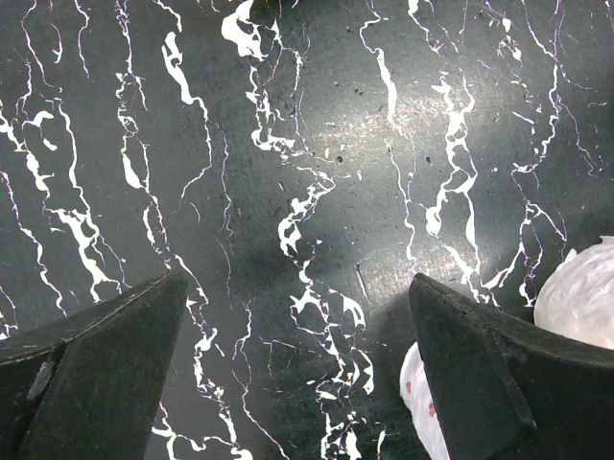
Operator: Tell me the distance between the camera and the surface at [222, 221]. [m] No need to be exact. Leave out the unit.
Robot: 0.28
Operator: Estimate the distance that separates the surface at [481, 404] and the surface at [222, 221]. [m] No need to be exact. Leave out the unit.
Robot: 0.22
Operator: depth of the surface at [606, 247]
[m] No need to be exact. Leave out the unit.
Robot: 0.26
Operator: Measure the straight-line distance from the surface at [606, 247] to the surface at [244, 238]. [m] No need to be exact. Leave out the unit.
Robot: 0.26
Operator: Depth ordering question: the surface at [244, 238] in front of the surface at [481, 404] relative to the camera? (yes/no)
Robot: no
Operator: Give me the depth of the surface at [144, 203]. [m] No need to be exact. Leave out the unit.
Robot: 0.28
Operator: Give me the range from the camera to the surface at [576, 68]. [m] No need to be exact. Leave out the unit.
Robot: 0.26
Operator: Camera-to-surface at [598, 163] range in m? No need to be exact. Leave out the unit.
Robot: 0.27
